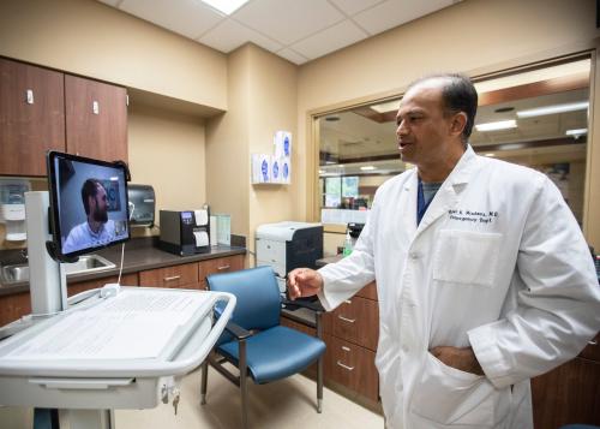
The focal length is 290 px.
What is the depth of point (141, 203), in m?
2.537
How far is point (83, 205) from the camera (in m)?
0.951
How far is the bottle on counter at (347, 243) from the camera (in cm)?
246.1
